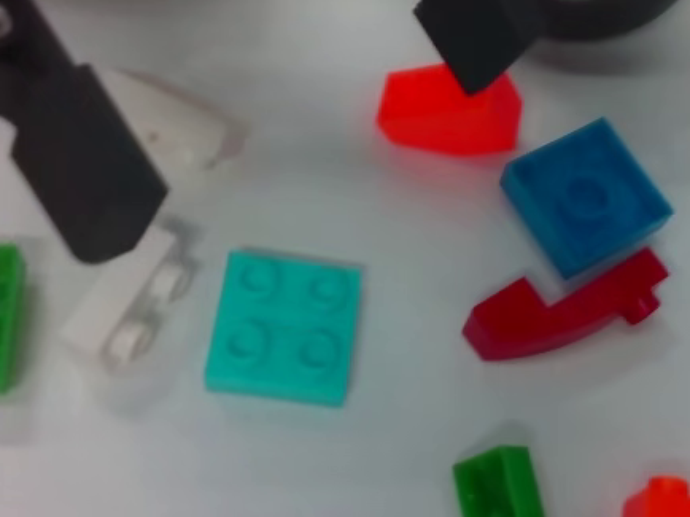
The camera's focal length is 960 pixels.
### If a card slides sideways across the lens and the white block at (113, 326) is still visible after the blue block at (579, 191) is hidden, which side did the card come from, left or right?
Right.

### Tearing strips off a print of this image starting at its bottom, which of the white block at (113, 326) or the blue block at (579, 191) is torn away first?
The white block.

### If this photo were mirrored left-to-right, would the white block at (113, 326) then appear to the left of the blue block at (579, 191)?
No.

### Should the camera pan left to bring the red curved block at (509, 326) to the centre of the shot?
No.

